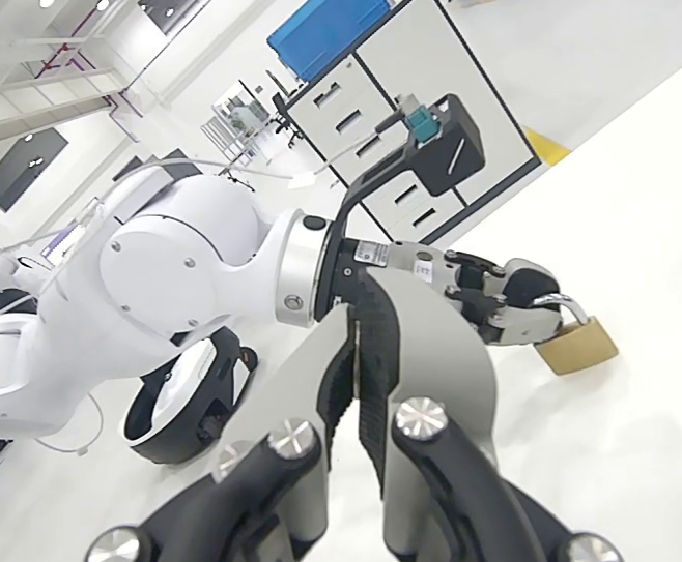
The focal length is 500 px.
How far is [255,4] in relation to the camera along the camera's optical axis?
5.573 metres

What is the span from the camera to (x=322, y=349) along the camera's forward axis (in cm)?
10.7

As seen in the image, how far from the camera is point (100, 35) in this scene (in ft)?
18.697

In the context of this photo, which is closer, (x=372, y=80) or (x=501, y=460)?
(x=501, y=460)

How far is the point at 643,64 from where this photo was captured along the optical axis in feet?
7.173

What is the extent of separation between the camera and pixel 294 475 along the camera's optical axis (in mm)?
80

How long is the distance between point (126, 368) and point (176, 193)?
13.9cm

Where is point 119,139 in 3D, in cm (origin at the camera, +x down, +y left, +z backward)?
(-167.3, 251.5, -568.3)

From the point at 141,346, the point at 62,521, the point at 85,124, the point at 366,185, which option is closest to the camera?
the point at 366,185

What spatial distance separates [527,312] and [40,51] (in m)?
6.774

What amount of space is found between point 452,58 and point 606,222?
4.612ft

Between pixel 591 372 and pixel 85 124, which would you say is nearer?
pixel 591 372

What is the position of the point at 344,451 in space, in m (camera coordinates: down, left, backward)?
(0.156, -0.007, -0.458)

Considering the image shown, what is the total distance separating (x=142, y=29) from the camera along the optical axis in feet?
18.735

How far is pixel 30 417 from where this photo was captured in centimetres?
36.7

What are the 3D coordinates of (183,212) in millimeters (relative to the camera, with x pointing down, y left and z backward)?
(-44, 93, -302)

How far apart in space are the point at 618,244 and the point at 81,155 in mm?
6240

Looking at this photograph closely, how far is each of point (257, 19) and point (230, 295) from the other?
6154 millimetres

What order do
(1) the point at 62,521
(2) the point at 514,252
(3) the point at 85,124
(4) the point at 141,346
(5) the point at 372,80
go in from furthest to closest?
(3) the point at 85,124 > (1) the point at 62,521 > (5) the point at 372,80 > (2) the point at 514,252 > (4) the point at 141,346

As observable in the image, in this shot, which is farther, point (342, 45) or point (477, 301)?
point (342, 45)

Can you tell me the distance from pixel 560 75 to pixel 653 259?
112.94 inches

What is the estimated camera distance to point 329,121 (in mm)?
1689

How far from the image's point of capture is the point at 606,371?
0.317 meters
